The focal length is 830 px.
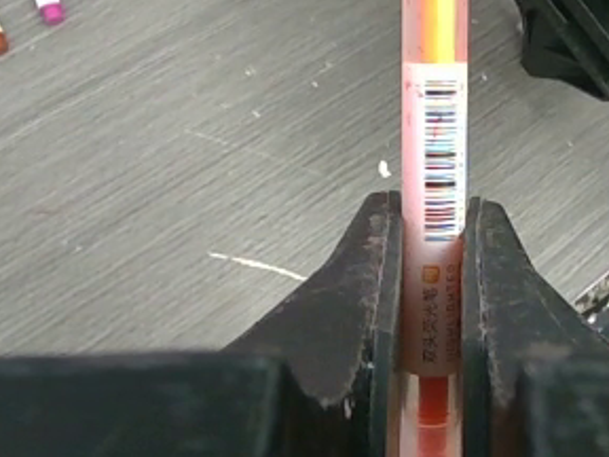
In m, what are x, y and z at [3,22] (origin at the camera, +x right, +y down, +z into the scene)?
(-0.145, -0.101, 0.417)

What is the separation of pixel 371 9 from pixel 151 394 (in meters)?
0.43

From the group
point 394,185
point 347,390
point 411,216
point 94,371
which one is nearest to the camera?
point 94,371

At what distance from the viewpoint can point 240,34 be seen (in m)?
0.43

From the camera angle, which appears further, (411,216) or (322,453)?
(411,216)

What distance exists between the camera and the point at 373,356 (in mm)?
85

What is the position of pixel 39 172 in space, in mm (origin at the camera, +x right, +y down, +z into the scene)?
(-122, -27, 409)

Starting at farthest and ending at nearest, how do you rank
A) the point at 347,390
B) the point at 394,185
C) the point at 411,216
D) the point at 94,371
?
the point at 394,185, the point at 411,216, the point at 347,390, the point at 94,371

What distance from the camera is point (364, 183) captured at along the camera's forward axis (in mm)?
429

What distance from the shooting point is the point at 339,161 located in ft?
1.41

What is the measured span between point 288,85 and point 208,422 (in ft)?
1.32

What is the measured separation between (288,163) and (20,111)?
0.421ft

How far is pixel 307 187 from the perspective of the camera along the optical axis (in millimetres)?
424

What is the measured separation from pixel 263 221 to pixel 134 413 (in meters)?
0.38

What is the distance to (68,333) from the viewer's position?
0.40 meters

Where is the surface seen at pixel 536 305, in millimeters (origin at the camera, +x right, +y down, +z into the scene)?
(27, 9, 94)

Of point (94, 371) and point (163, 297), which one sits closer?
point (94, 371)

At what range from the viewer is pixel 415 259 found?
0.401 ft

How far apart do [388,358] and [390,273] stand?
1.3 cm

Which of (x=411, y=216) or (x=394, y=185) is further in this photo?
(x=394, y=185)

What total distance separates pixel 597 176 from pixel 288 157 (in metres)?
0.17

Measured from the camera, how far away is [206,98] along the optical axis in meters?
0.42

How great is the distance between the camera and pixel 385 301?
0.331 feet
